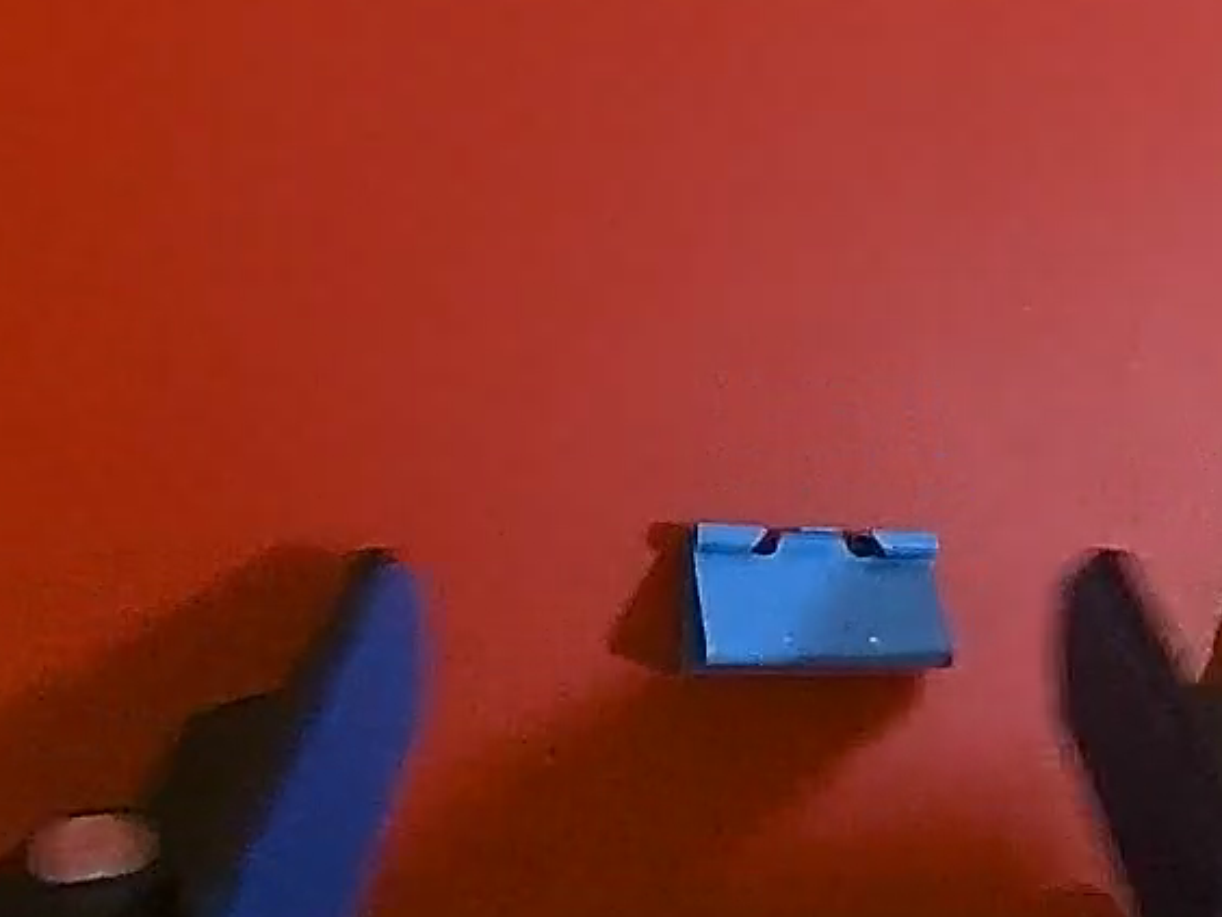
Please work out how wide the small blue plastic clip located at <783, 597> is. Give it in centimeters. Close to 1.4 cm.
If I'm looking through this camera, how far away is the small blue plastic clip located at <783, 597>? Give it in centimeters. 12.5 cm, roughly.
